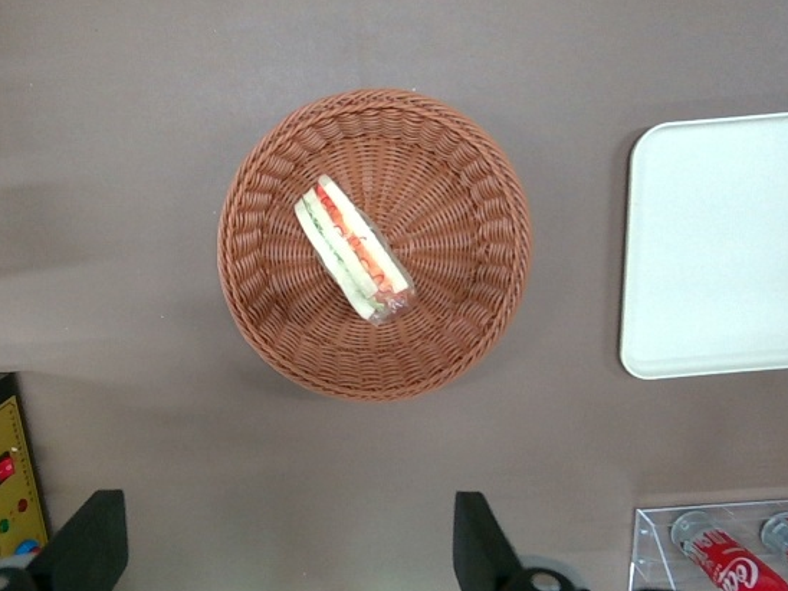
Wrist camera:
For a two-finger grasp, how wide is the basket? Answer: 29.0cm
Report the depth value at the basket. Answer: 54.1cm
